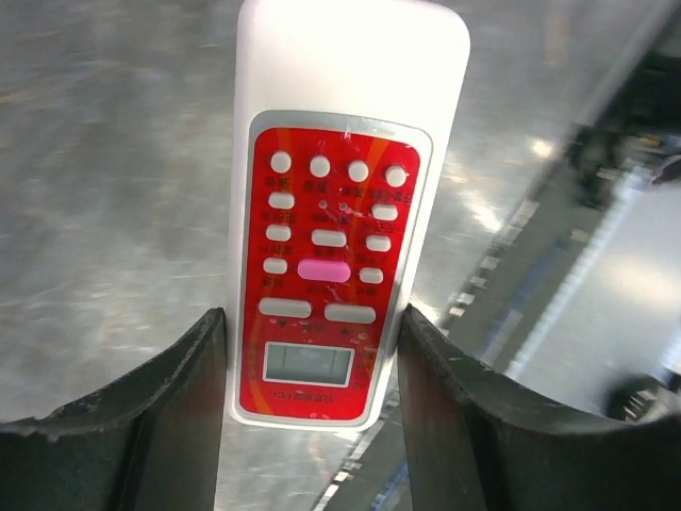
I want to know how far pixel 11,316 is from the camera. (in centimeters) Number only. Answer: 18.1
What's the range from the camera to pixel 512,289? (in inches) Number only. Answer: 15.3
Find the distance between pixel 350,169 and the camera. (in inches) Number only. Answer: 4.5
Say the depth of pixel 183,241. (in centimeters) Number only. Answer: 21.5
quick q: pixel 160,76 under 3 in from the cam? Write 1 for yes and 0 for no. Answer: 0
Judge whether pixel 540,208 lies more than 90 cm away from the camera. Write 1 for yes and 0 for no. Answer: 0
